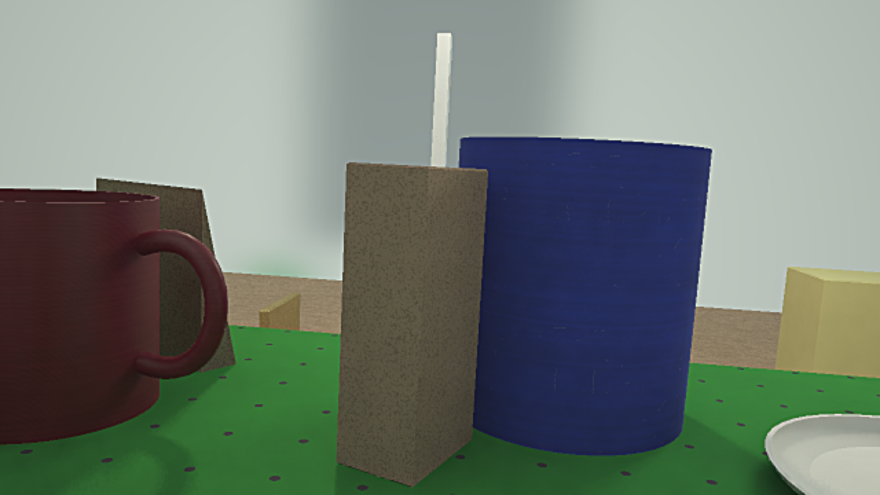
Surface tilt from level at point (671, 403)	89 deg
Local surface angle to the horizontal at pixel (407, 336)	90 deg
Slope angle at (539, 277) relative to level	90 deg
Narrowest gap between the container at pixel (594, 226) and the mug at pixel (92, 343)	10.5cm
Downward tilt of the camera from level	7 deg
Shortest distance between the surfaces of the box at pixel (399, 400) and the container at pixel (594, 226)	1.1cm
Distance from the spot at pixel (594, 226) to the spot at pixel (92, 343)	21.2cm
